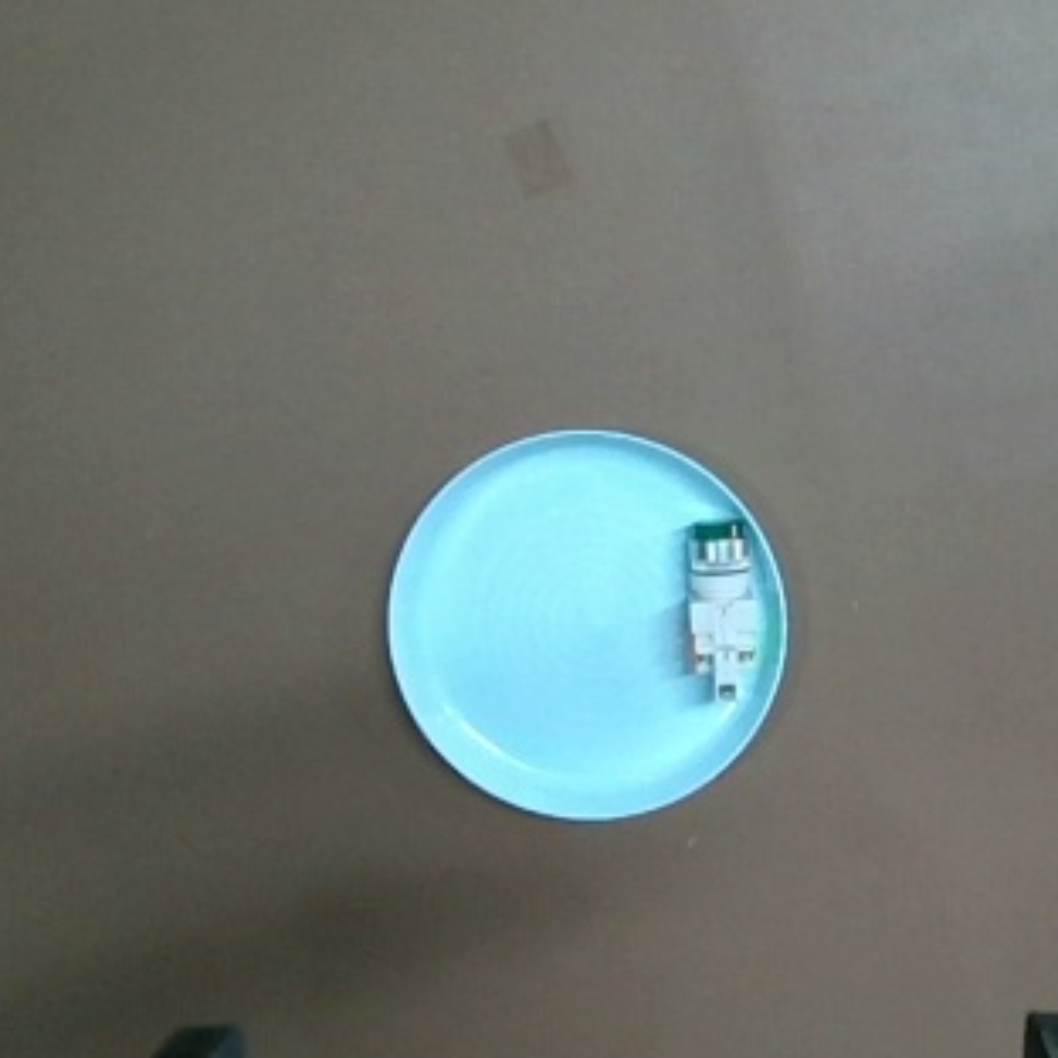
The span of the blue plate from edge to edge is 0.184 m.
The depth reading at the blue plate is 0.620 m.
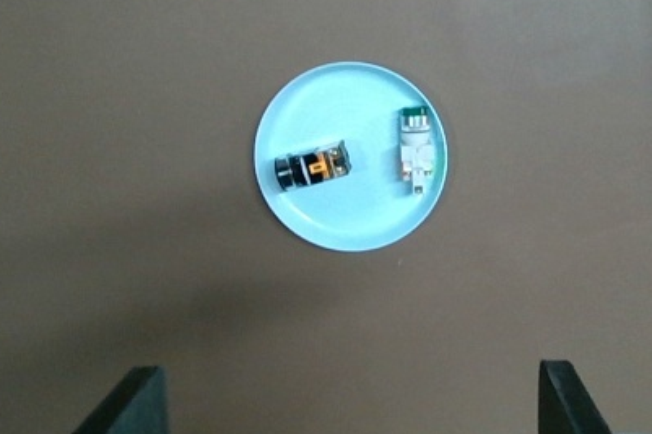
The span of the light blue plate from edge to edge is 0.184 m.
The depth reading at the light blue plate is 0.608 m.
